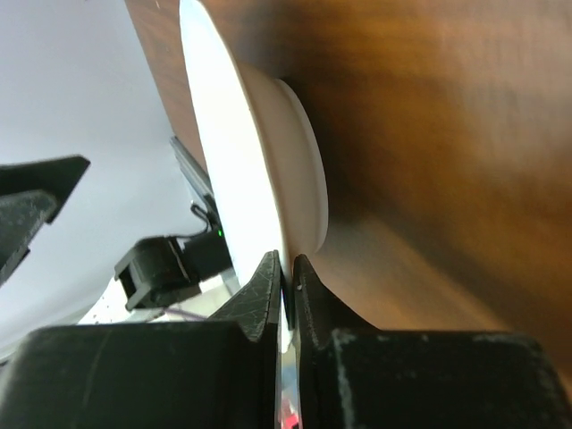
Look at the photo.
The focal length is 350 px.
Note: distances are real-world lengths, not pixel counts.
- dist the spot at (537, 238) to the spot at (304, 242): 7.5 centimeters.
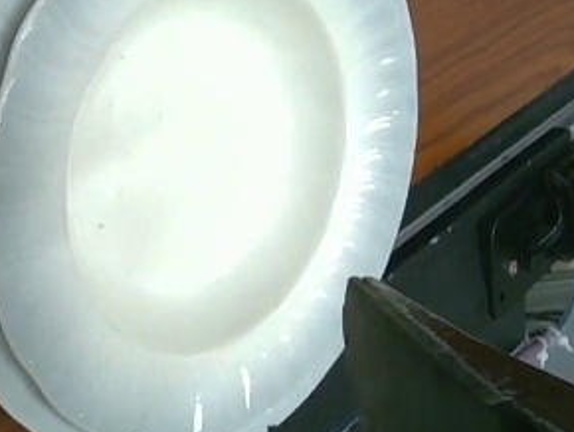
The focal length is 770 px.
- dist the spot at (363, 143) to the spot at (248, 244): 6.0 centimeters.
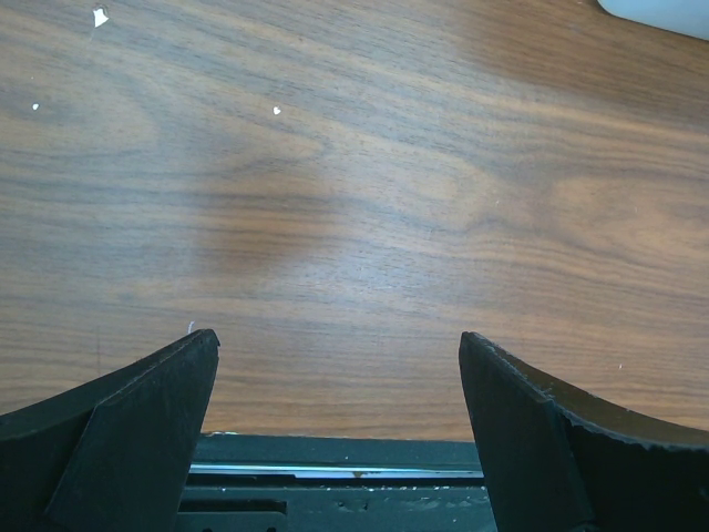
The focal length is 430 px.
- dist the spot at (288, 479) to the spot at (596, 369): 24.0 centimeters.
